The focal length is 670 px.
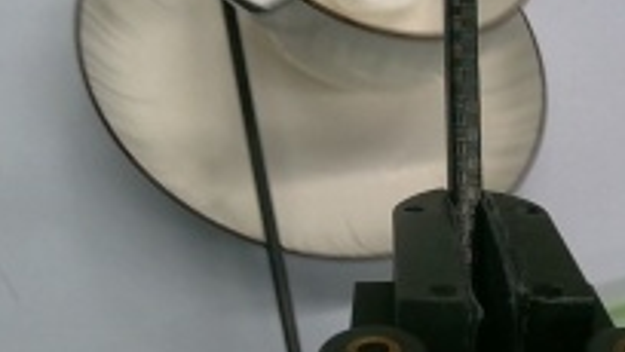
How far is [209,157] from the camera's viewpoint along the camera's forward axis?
0.848 feet

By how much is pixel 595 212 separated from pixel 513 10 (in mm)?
111

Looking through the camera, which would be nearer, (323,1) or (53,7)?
(323,1)

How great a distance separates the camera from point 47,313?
231 millimetres

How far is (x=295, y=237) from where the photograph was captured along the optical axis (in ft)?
0.770

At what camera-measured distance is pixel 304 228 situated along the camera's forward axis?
0.242 m

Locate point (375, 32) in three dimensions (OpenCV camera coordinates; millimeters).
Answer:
(20, -45, 214)

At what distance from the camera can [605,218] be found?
288 millimetres

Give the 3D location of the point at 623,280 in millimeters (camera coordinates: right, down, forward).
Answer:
(137, 45, 275)

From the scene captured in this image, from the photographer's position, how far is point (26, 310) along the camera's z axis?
23.1 centimetres

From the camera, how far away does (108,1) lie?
0.266m

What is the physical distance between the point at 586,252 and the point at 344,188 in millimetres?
112

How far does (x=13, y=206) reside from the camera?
0.247 m

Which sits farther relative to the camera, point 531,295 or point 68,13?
point 68,13

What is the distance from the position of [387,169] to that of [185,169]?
0.260ft

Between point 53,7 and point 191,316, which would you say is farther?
point 53,7

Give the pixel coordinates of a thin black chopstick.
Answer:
[454,56]
